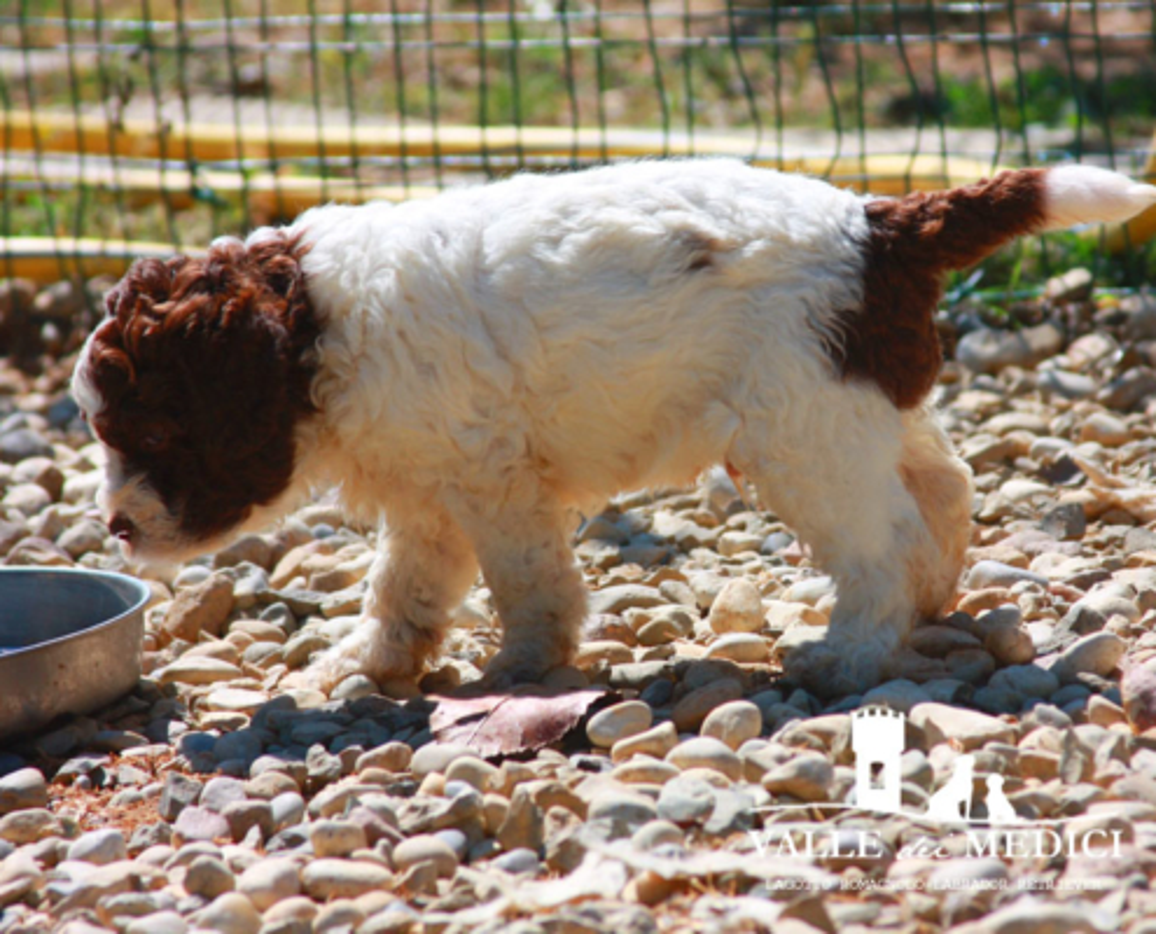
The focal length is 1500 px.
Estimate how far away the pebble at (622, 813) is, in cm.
282.2
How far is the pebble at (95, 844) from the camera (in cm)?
303.7
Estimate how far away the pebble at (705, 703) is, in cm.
344.3
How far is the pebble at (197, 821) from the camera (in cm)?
310.4
